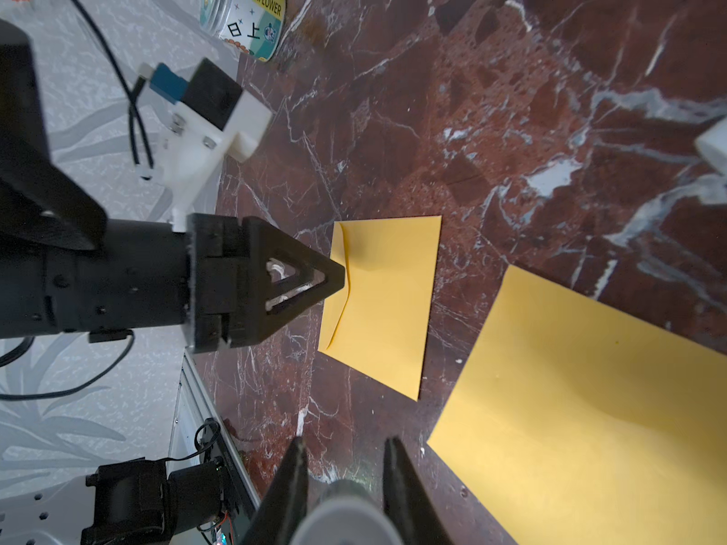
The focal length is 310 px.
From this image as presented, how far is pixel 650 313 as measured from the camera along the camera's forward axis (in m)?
0.126

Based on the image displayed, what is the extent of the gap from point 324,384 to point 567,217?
21.0 centimetres

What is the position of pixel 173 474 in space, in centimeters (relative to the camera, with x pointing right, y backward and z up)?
(-23.4, -35.9, -23.1)

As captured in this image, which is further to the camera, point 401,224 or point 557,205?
point 401,224

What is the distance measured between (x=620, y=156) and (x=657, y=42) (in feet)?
0.138

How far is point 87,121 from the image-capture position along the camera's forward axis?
1.504 ft

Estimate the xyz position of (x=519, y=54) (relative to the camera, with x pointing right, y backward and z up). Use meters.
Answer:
(0.083, -0.171, 0.109)

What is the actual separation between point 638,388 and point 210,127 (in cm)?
23.0

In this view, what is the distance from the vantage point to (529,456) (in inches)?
5.83

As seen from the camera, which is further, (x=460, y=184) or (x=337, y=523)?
(x=460, y=184)

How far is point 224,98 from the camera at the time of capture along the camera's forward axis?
170 millimetres

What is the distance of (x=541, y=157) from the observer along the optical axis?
15.9 cm

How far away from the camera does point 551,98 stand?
15.8cm

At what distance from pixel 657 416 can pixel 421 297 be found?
0.371ft

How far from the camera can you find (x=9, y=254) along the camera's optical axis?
0.120 meters

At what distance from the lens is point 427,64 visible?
0.710 ft

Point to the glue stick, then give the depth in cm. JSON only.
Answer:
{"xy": [341, 510], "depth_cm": 6.7}

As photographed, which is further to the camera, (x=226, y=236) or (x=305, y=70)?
(x=305, y=70)
